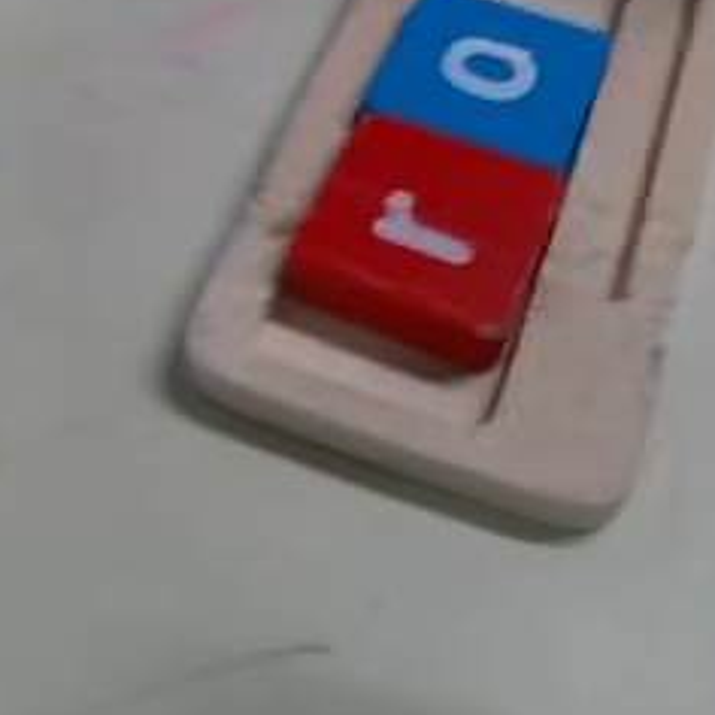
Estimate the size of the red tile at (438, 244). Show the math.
Physical size ≈ 3.2 cm
Edges: (314, 203), (535, 277)
Apparent size = sqrt((535 - 314)^2 + (277 - 203)^2) = 233 px
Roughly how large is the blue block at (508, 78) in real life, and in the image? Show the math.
Physical size ≈ 3.2 cm
Edges: (394, 43), (591, 105)
Apparent size = sqrt((591 - 394)^2 + (105 - 43)^2) = 207 px
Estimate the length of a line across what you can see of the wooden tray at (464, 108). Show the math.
Physical size ≈ 6.2 cm
Edges: (312, 73), (704, 165)
Apparent size = sqrt((704 - 312)^2 + (165 - 73)^2) = 403 px
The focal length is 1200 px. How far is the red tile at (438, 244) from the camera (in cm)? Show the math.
Distance from the camera = focal length * physical size / apparent size = 1200 * 3.2 / 233 = 16.5 cm
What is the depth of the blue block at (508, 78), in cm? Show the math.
Distance from the camera = focal length * physical size / apparent size = 1200 * 3.2 / 207 = 18.6 cm
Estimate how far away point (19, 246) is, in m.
0.173
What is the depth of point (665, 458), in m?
0.155
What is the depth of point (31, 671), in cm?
13.5
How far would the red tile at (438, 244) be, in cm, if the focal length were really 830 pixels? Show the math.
Distance from the camera = focal length * physical size / apparent size = 830 * 3.2 / 233 = 11.4 cm
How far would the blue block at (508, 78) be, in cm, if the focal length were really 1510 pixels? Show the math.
Distance from the camera = focal length * physical size / apparent size = 1510 * 3.2 / 207 = 23.3 cm
